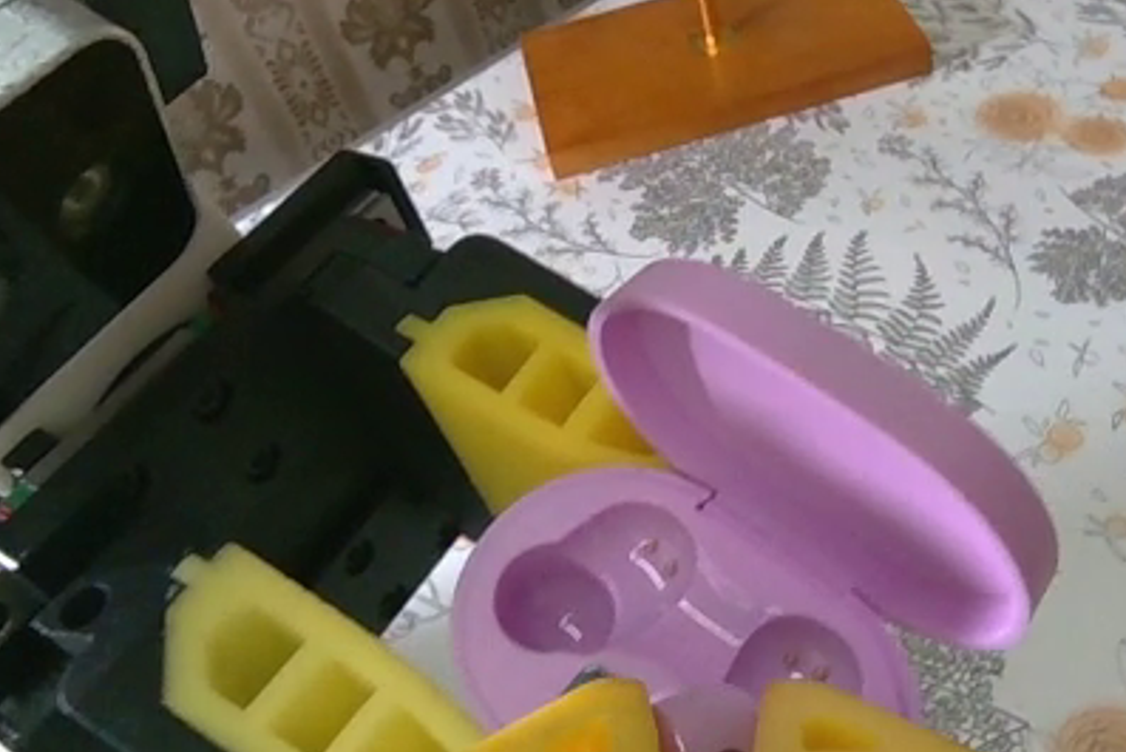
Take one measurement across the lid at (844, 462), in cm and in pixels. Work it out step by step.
Real size ≈ 5.8 cm
Edges: (600, 308), (1044, 588)
Apparent size = sqrt((1044 - 600)^2 + (588 - 308)^2) = 525 px
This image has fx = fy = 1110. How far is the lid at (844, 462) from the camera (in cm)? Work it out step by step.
Depth = focal length * real size / apparent size = 1110 * 5.8 / 525 = 12.3 cm
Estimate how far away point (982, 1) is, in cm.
63.5
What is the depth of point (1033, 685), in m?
0.372
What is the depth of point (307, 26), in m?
0.675
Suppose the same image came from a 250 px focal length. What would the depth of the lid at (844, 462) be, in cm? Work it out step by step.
Depth = focal length * real size / apparent size = 250 * 5.8 / 525 = 2.8 cm
